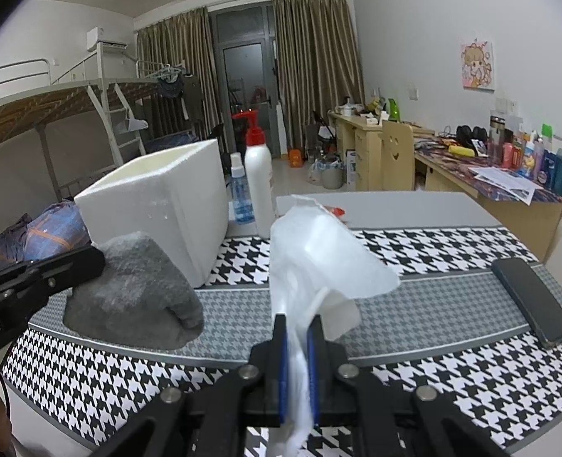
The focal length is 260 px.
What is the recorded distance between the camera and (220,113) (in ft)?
11.75

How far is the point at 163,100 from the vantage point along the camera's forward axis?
10.957 ft

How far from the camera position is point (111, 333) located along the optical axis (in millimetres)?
124

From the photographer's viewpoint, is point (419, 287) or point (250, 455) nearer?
point (250, 455)

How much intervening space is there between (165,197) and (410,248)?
33.5cm

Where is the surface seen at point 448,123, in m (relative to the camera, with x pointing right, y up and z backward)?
(1.129, 0.764, -1.380)

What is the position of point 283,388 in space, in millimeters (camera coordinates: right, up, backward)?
(0, -51, -70)

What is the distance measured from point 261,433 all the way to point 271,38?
166.85 inches

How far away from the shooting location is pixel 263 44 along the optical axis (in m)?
3.13

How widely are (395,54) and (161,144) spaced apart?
3.13 m

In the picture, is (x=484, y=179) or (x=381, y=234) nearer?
(x=381, y=234)

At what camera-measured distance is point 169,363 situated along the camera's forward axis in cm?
22.0

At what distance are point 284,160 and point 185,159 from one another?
12.060 feet

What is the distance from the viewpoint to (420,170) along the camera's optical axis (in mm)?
969

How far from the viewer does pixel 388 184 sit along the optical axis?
1.27 m

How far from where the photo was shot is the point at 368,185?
1.83 metres

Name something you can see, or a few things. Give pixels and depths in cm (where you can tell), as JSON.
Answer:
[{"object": "dark phone", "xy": [531, 298]}, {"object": "white tissue", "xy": [317, 256], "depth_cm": 12.7}, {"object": "houndstooth cloth", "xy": [442, 364], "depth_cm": 17.8}]

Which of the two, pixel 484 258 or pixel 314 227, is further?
pixel 484 258
